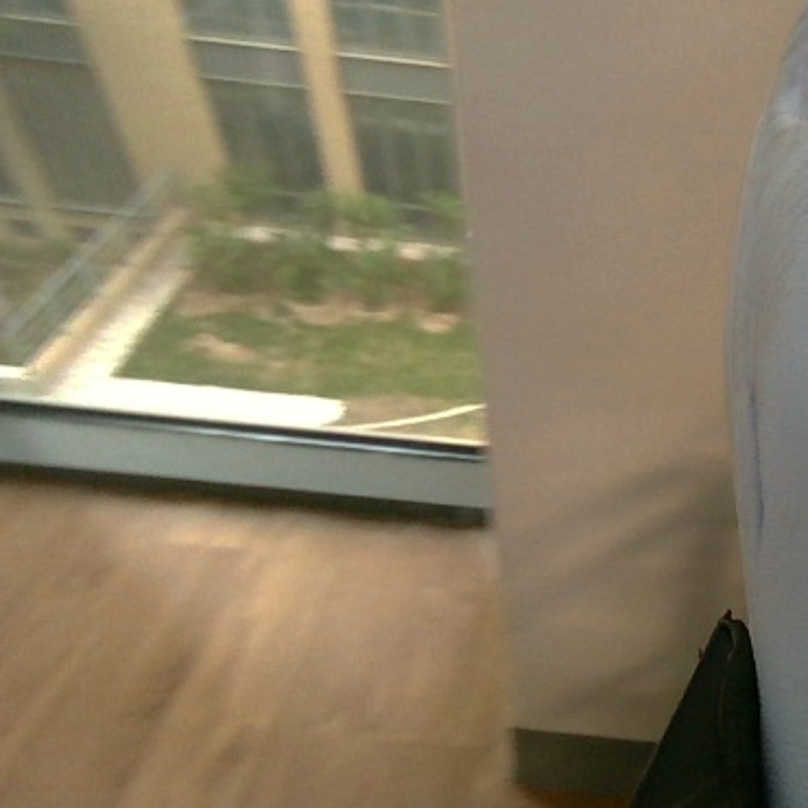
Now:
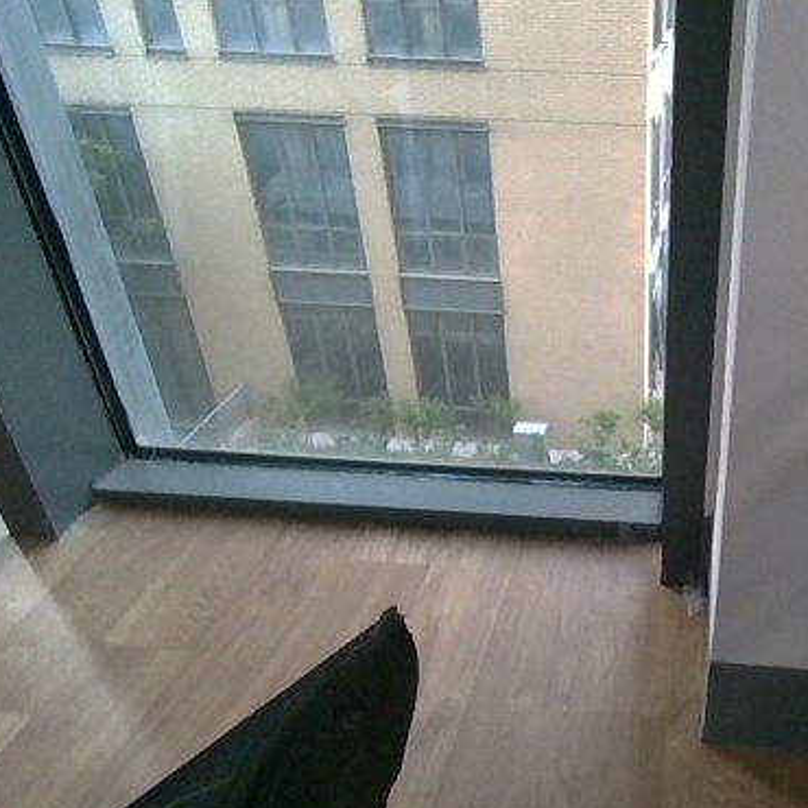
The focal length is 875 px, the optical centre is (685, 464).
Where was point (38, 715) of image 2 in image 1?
out of view
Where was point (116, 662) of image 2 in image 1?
out of view
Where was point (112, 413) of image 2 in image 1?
out of view
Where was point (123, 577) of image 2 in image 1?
out of view
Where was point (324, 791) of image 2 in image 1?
on the gripper
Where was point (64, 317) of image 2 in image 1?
out of view
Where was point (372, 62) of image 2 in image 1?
out of view
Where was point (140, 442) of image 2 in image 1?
out of view
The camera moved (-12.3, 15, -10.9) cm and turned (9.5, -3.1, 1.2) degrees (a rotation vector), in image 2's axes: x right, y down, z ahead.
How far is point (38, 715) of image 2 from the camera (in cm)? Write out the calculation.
In image 1: out of view, so can't triangulate
Depth by eye ≈ 90.8 cm
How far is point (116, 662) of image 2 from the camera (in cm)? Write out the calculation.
In image 1: out of view, so can't triangulate
Depth by eye ≈ 97.2 cm
